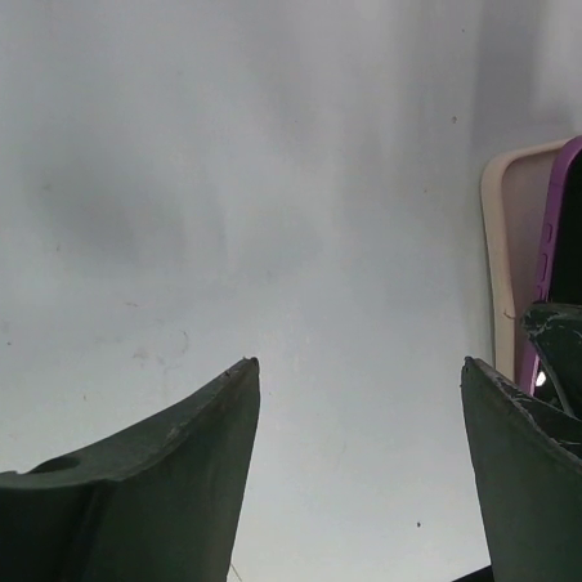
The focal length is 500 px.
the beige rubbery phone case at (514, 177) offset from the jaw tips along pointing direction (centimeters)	10.1
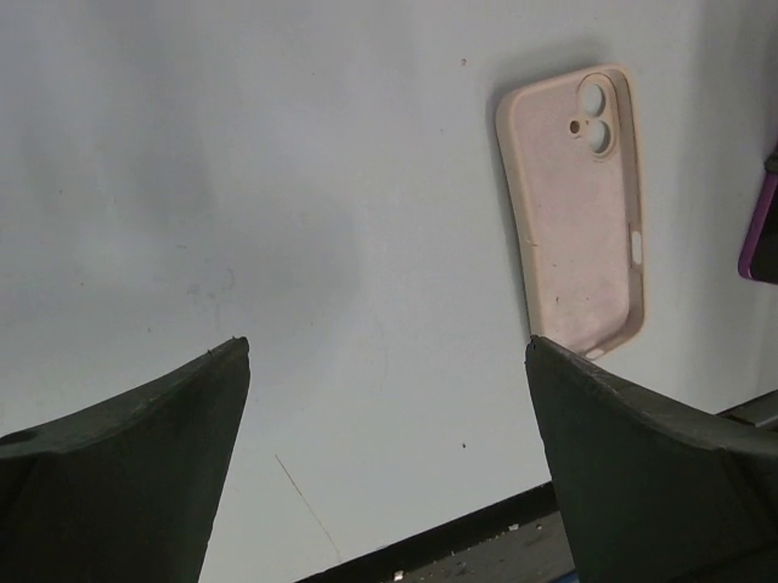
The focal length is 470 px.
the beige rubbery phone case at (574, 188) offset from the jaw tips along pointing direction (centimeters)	11.1
